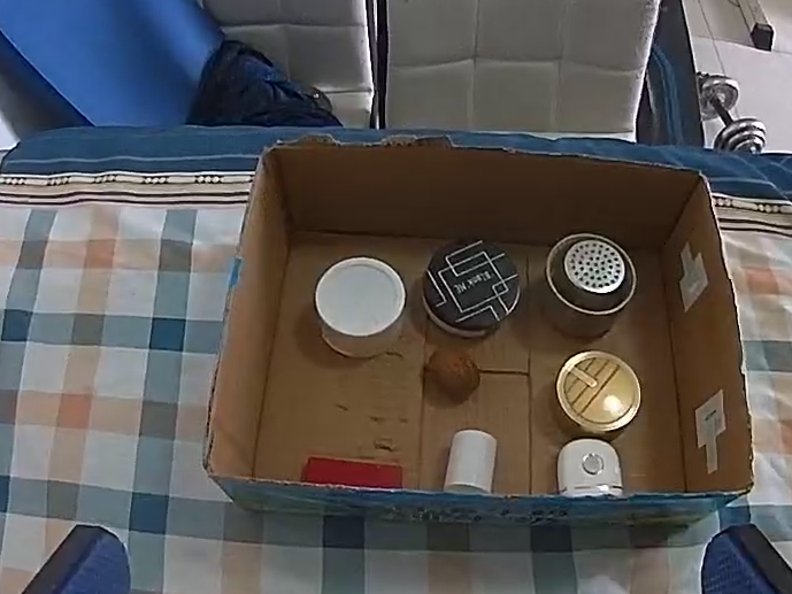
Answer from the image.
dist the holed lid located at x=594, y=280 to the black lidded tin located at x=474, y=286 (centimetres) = 9.2
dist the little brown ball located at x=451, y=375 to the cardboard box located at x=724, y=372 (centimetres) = 19.3
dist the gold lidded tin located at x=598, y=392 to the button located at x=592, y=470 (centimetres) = 5.7
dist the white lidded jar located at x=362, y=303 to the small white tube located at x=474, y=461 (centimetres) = 13.8
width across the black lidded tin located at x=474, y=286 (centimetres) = 7.9
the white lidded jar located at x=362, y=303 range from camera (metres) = 0.510
